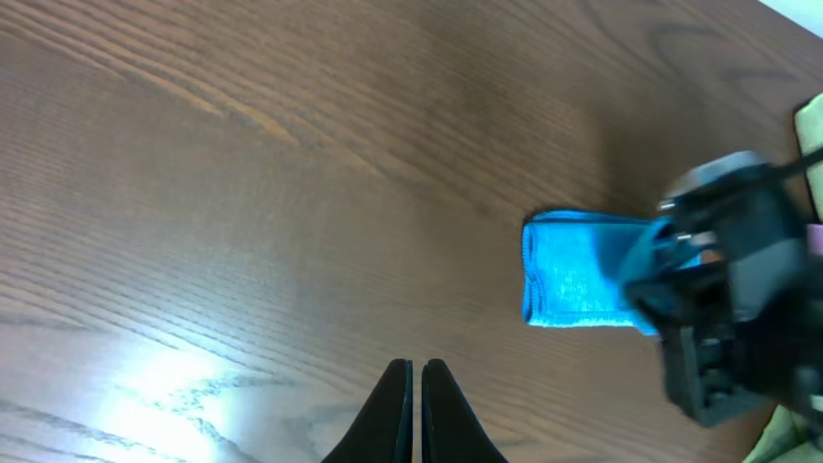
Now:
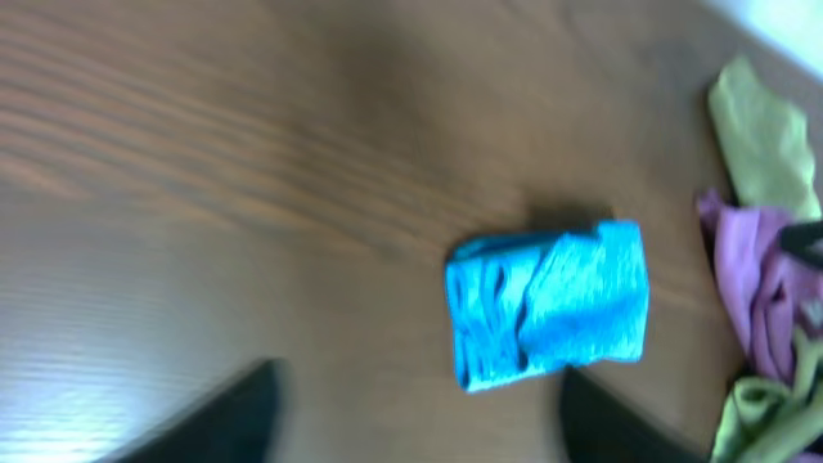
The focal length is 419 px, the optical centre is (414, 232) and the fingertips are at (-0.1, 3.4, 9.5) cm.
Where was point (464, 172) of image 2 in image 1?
[549, 158]
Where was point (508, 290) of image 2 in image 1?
[569, 253]
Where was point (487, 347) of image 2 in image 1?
[548, 293]
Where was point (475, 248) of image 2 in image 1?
[549, 216]
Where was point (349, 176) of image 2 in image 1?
[461, 150]
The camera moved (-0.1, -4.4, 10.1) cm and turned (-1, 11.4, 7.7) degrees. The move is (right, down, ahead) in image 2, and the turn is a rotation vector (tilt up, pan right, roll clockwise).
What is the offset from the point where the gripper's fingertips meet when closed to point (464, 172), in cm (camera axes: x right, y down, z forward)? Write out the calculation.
Match in image 1: (549, 158)
Lens distortion: small
Without the rotation = (549, 158) rotated by (1, -11.4, -7.7) degrees = (451, 142)
Parallax in y = 142 - 172 = -30 px
Pixels from centre = 142 - 232 = -90 px
Depth = (focal length * move down - pixels from centre * move ahead) / parallax = (419 * (-4.4) - (-90) * 10.1) / (-30) = (-1843.6 - (-909)) / (-30) = -934.6 / (-30) = 31.2 cm
Right of the camera = (x - centre x) * depth / focal length = (464 - 414) * 31.2 / 419 = 3.7 cm
Down from the camera = (y - centre y) * depth / focal length = (172 - 232) * 31.2 / 419 = -4.5 cm
From the fingertips = (right, down, depth) - fingertips = (3.7, -4.5, 31.2) - (-0.1, 3.4, 9.5) = (3.8, -7.9, 21.7) cm
Between the fingers? no
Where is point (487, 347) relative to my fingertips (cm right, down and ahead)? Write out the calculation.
Match in image 1: (548, 293)
Lens distortion: small
Without the rotation = (548, 293) rotated by (1, -11.4, -7.7) degrees = (467, 271)
Parallax in y = 271 - 347 = -76 px
Pixels from centre = 271 - 232 = 39 px
Depth = (focal length * move down - pixels from centre * move ahead) / parallax = (419 * (-4.4) - 39 * 10.1) / (-76) = (-1843.6 - 393.9) / (-76) = -2237.5 / (-76) = 29.4 cm
Right of the camera = (x - centre x) * depth / focal length = (487 - 414) * 29.4 / 419 = 5.1 cm
Down from the camera = (y - centre y) * depth / focal length = (347 - 232) * 29.4 / 419 = 8.1 cm
From the fingertips = (right, down, depth) - fingertips = (5.1, 8.1, 29.4) - (-0.1, 3.4, 9.5) = (5.2, 4.7, 19.9) cm
Between the fingers? no
